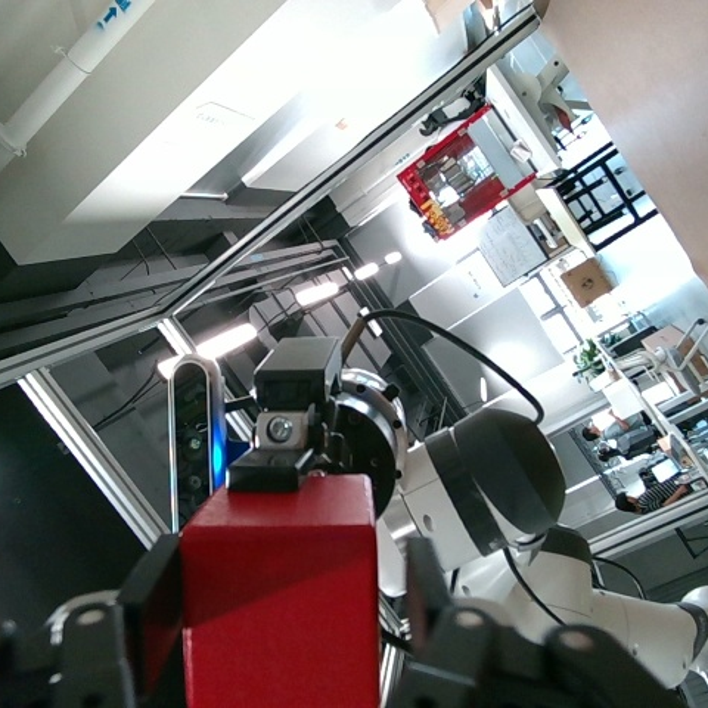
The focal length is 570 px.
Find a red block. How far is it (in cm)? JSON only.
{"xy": [279, 567], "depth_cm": 14.2}
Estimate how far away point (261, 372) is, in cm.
22.7
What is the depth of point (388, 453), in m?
0.356
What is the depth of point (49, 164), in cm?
286.4
